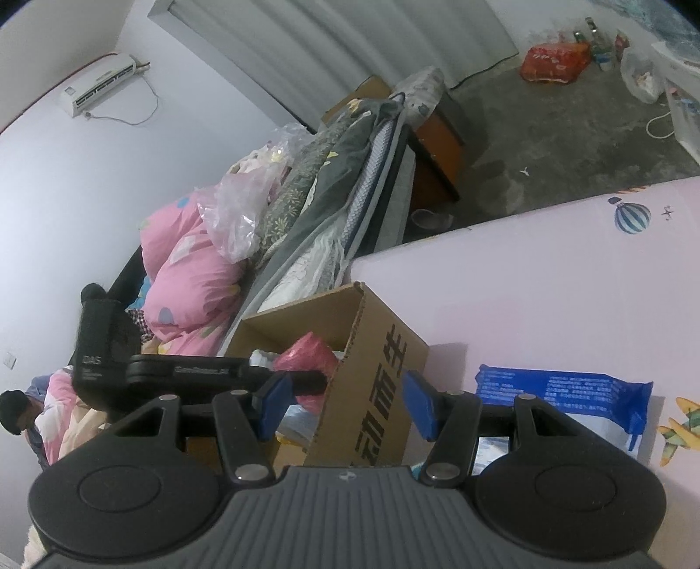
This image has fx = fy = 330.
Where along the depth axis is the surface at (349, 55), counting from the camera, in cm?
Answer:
207.1
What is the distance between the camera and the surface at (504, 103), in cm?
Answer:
137.6
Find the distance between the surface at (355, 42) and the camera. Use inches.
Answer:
76.3
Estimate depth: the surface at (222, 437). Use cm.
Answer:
7.3
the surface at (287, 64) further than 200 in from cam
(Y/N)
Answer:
N.
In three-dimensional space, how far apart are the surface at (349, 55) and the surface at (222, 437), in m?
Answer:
2.814
